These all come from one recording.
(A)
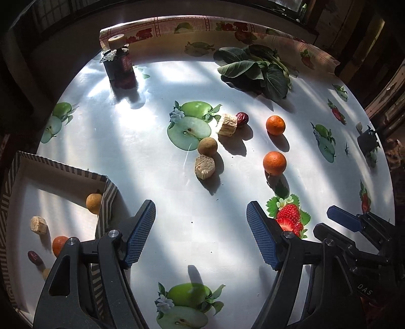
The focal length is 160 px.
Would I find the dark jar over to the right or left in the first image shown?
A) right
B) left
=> B
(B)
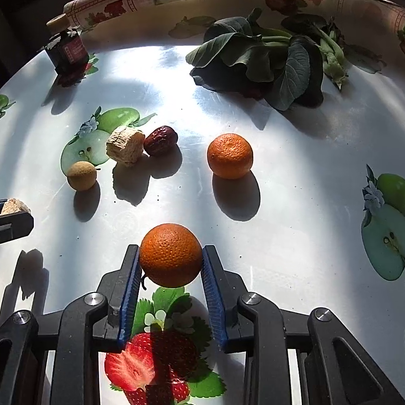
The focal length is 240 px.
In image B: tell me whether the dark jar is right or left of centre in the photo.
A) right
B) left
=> B
